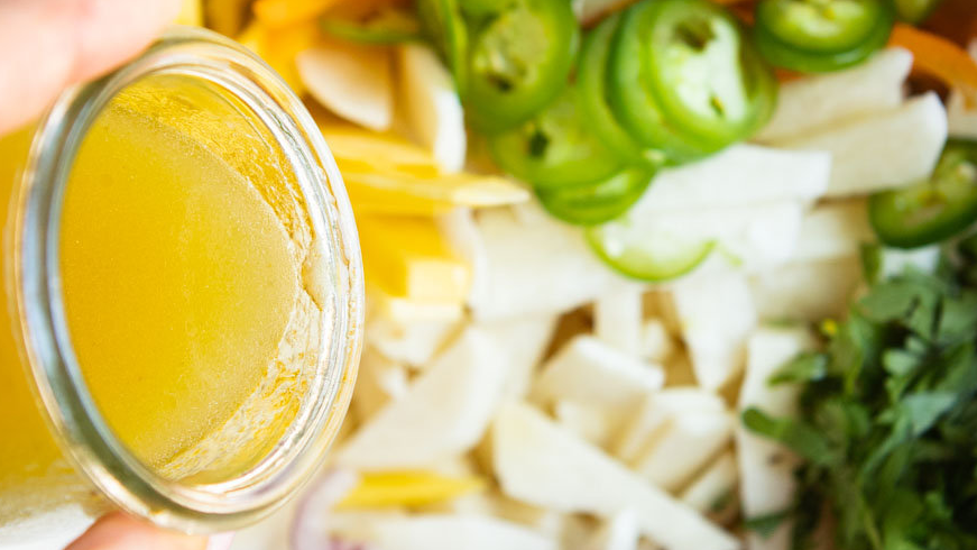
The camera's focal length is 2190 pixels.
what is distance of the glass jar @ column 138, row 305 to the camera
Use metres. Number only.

0.30

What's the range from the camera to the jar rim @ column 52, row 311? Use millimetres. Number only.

269

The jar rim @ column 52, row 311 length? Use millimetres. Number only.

66

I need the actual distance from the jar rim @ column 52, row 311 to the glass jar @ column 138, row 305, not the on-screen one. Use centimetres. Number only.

3

